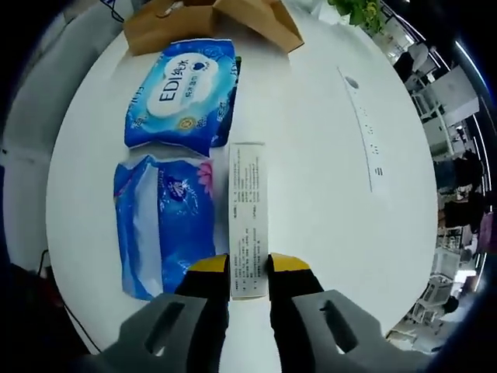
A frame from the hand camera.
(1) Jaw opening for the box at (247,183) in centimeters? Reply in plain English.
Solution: Probably around 2.7 cm.
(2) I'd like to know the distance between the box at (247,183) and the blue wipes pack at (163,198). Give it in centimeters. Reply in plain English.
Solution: Roughly 6.1 cm in a straight line.
